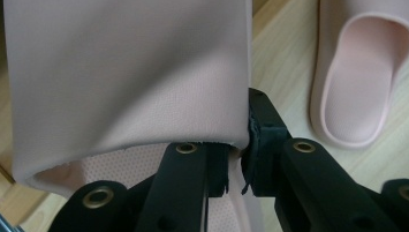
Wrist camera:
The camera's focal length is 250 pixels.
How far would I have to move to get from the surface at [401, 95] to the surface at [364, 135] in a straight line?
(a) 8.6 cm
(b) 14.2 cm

(a)

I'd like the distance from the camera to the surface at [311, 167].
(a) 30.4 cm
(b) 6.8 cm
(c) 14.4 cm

(b)

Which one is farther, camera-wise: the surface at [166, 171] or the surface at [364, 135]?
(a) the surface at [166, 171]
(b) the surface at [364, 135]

(b)

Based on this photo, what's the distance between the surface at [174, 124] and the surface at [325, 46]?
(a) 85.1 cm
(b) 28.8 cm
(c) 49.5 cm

(b)

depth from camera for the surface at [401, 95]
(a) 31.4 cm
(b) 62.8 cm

(a)

